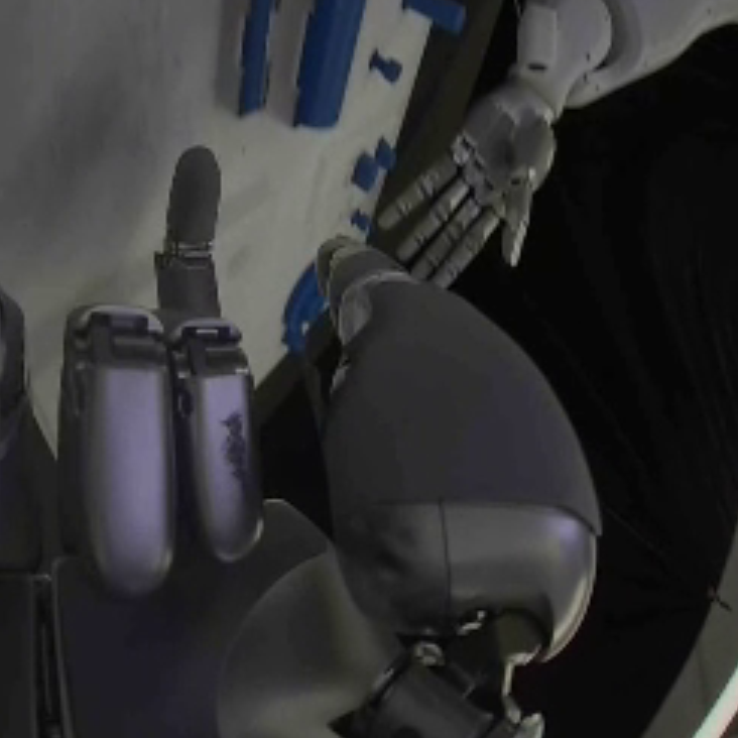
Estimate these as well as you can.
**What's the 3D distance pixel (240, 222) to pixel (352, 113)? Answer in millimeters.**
Estimated: 114 millimeters.

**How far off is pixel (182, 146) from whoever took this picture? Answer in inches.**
5.6 inches or so.

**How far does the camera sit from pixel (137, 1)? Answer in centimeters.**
About 8.9 centimeters.

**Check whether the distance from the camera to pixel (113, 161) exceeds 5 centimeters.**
Yes.

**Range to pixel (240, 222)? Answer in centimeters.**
Around 20.9 centimeters.

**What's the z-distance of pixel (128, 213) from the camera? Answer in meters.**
0.134 meters or so.

